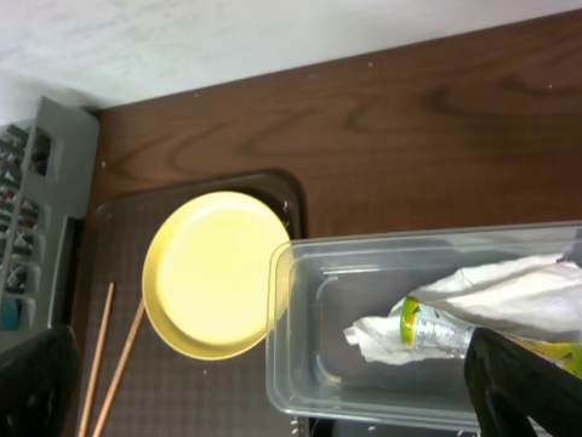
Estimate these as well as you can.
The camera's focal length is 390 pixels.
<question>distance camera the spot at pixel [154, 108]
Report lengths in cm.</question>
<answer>56 cm.</answer>
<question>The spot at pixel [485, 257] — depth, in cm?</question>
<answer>36 cm.</answer>
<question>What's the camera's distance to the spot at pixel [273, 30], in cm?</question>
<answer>45 cm.</answer>
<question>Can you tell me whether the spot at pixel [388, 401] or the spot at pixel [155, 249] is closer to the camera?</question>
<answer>The spot at pixel [388, 401].</answer>
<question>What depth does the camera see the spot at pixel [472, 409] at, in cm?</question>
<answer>33 cm.</answer>
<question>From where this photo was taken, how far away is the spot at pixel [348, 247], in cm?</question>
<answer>32 cm.</answer>
